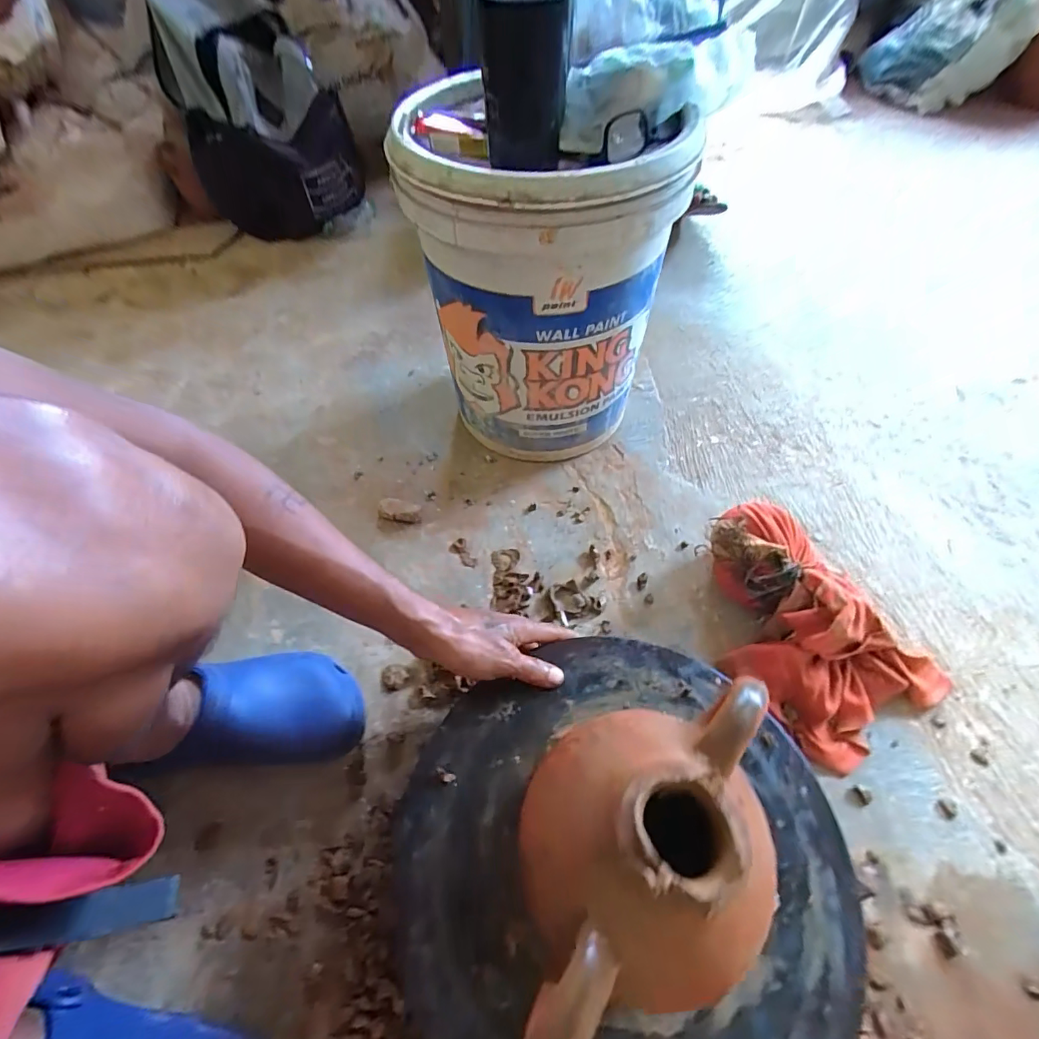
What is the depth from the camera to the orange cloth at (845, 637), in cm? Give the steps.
Edges: (726, 510), (924, 710)
Physical size across the view: about 30.1 cm
Apparent size = sqrt((924 - 726)^2 + (710 - 510)^2) = 281 px
Focal length: about 480 px
Distance from the camera = focal length * physical size / apparent size = 480 * 30.1 / 281 = 51.4 cm
